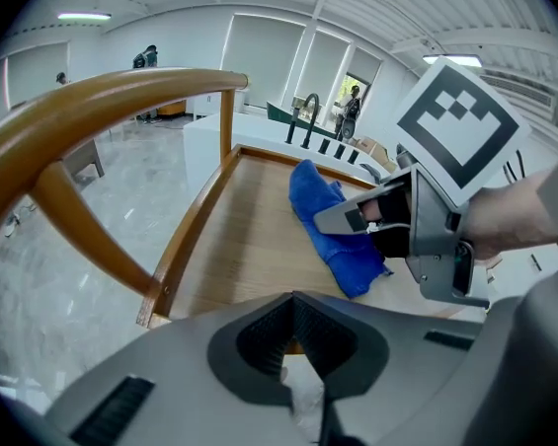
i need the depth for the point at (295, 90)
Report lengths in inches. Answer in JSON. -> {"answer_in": 104.8}
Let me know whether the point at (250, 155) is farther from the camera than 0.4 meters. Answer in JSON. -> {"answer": false}
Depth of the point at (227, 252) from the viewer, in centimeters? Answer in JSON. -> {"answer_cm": 14.3}
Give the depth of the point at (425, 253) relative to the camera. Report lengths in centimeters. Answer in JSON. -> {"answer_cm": 6.7}
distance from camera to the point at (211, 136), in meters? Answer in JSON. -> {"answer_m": 0.701}
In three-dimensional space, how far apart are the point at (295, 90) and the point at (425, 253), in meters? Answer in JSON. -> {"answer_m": 3.977}
